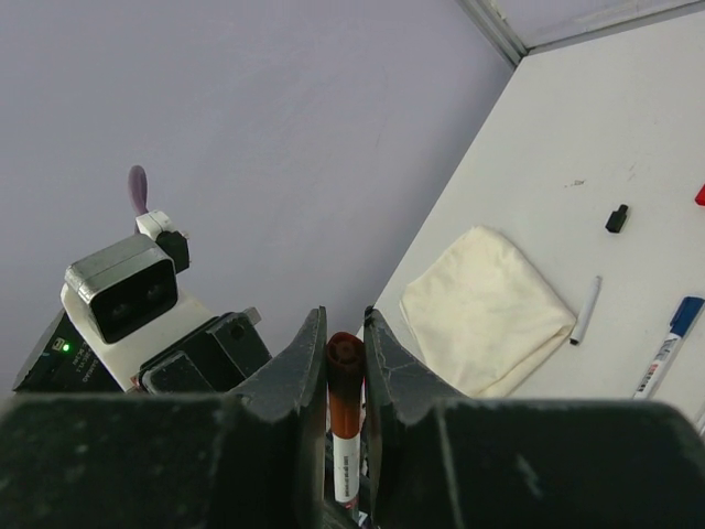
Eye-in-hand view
Would you say the surface at (217, 261) or the surface at (149, 265) is farther from the camera?
the surface at (217, 261)
Would you say the surface at (284, 58) or the surface at (243, 344) is farther from the camera?
the surface at (284, 58)
Which one is less deep in the scene, the surface at (351, 135) or the surface at (165, 271)?
the surface at (165, 271)
How far is the surface at (217, 261) from the surface at (284, 58) in centimeters? Write numbers in words.
thirty-five centimetres
What's the range from the camera to the surface at (377, 278) in centimeters? Write numbers in words.
eighty-six centimetres
